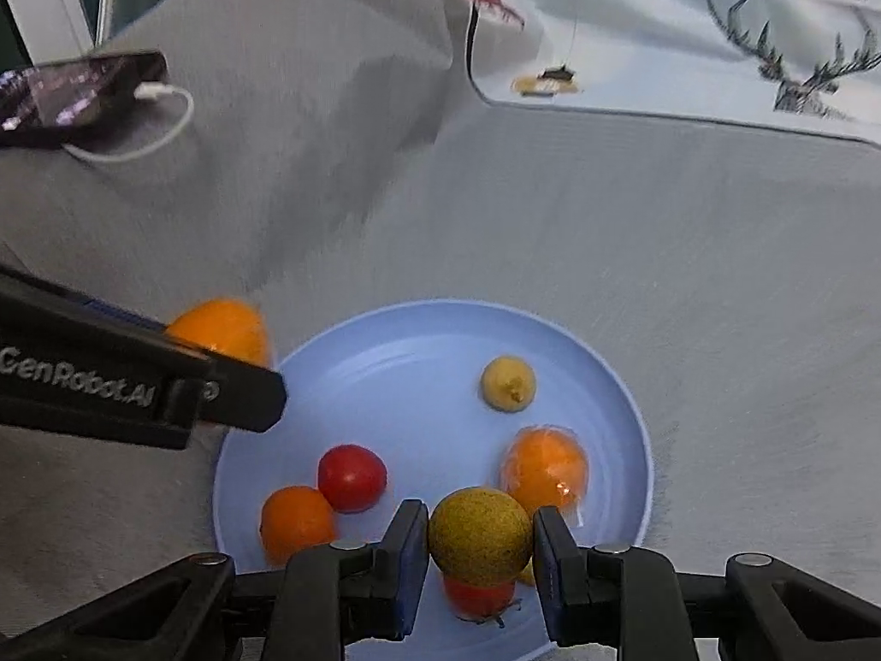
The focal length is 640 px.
**Question:** distance from the small yellow-green fruit at (509, 379) to the red fruit at (351, 475)?
**Answer:** 8.8 cm or so.

**Question:** How far does the small orange fruit at (295, 518) sit from the phone at (67, 101)?
**Answer:** Approximately 25.0 cm.

**Question:** For a two-finger grasp, how wide is the small yellow-green fruit at (509, 379)?
**Answer:** About 2.7 cm.

